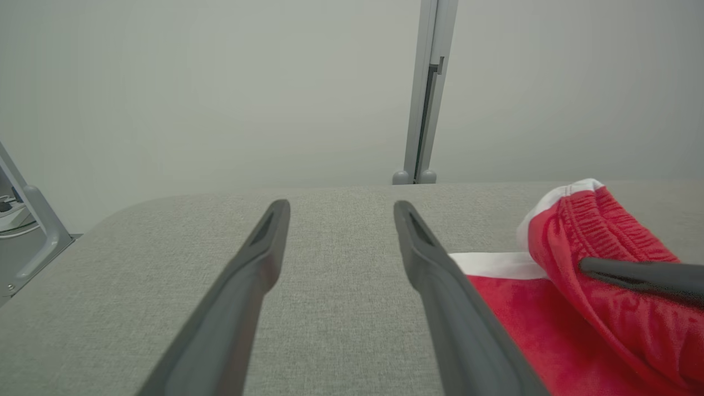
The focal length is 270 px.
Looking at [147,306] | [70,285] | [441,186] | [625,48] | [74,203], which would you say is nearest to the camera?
[147,306]

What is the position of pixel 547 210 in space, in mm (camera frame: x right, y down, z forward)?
(137, 9, 191)

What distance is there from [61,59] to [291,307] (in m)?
0.741

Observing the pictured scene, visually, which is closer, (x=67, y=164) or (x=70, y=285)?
(x=70, y=285)

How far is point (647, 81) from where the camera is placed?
562 mm

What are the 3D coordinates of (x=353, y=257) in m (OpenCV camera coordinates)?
(0.001, 0.058, 0.270)

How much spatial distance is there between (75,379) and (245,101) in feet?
1.732

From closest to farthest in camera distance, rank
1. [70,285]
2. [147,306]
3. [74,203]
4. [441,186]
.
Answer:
[147,306], [70,285], [441,186], [74,203]

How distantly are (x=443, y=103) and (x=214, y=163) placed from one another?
0.562m

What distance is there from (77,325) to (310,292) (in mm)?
195

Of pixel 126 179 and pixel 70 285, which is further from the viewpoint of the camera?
pixel 126 179

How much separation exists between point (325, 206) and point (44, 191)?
890mm

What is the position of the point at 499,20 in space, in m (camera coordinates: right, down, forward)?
(0.284, -0.342, 0.506)

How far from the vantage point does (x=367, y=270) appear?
0.836 feet

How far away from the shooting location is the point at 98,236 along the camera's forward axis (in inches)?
12.96

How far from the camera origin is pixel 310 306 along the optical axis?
22.5 cm

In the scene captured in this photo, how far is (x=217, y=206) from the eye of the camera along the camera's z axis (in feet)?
1.226

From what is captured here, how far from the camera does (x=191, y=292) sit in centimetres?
24.1

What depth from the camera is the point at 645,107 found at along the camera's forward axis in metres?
0.593

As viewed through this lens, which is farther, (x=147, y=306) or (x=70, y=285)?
(x=70, y=285)

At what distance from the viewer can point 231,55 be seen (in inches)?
20.92

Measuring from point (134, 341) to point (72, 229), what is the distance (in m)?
0.896

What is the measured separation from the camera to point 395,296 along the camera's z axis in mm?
229
